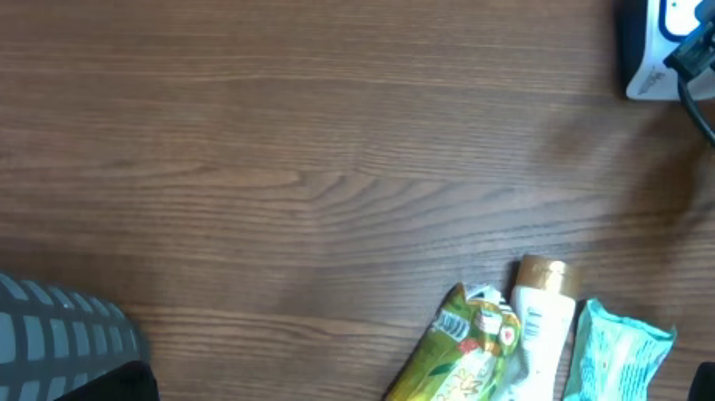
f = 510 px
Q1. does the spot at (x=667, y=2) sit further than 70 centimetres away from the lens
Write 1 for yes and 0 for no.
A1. 0

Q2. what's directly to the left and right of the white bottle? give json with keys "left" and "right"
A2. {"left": "green packet", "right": "light teal packet"}

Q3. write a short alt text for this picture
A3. A wooden surface seen from above, with a few packaged items near the bottom, a grey slotted basket on the left and a white and dark device in the top right corner.

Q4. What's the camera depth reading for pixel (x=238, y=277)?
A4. 43.2 centimetres

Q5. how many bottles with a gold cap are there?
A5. There is one bottle with a gold cap.

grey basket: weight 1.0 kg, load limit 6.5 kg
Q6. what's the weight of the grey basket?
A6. The grey basket weighs 1.0 kg.

